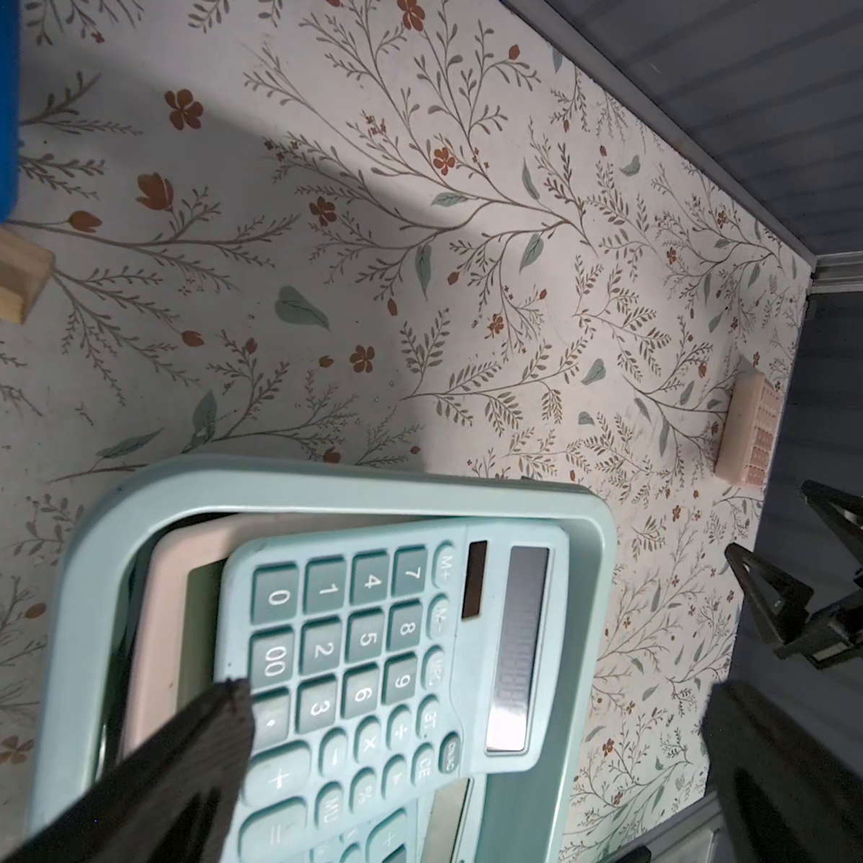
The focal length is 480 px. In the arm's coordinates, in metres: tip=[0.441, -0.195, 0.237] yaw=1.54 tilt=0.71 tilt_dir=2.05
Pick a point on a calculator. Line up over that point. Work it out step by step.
Calculator: pixel (393, 633)
Where the gripper would land: (312, 554)
Offset right in the picture ≈ 0.029 m
Offset up in the picture ≈ -0.037 m
Picture right, in the arm's axes = (cos(yaw), sin(yaw)) = (cos(1.54), sin(1.54)) = (0.031, 1.000)
Picture up, in the arm's axes = (-sin(yaw), cos(yaw)) = (-1.000, 0.031)
Move = offset right × picture right + offset up × picture up = 0.029 × (0.031, 1.000) + (-0.037) × (-1.000, 0.031) = (0.038, 0.028) m
Goal = tip + move = (0.441, -0.195) + (0.038, 0.028) = (0.479, -0.167) m
Distance to move = √(0.038² + 0.028²) = 0.047 m
Lined up before moving (within 0.02 m)? 0.047 ≥ 0.02, so no
